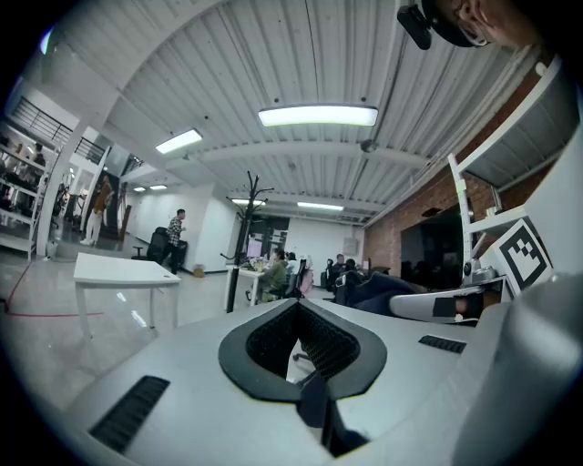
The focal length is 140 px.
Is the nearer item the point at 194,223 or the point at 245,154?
the point at 245,154

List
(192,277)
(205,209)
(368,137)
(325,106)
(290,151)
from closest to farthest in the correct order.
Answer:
(325,106), (368,137), (290,151), (192,277), (205,209)

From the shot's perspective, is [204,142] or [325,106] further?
[204,142]

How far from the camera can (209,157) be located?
94.19 inches

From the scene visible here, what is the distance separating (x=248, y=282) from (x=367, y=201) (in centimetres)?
419.4

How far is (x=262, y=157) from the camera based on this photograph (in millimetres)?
2543

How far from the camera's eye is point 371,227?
173.00 inches

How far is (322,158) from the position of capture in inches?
92.36

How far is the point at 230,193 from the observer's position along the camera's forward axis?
4.491 metres

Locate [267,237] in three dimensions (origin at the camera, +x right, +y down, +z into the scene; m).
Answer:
(-1.020, 0.190, 5.181)

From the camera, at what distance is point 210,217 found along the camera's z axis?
3887 millimetres

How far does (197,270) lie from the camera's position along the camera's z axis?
3.412 metres

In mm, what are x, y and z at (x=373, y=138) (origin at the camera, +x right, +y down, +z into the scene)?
(1158, -1376, 1632)

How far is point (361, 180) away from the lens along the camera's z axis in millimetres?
2800

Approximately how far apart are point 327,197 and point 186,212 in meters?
4.531

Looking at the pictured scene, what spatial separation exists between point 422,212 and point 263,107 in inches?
113.30

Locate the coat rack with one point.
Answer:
[244,221]

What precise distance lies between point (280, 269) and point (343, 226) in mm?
3403
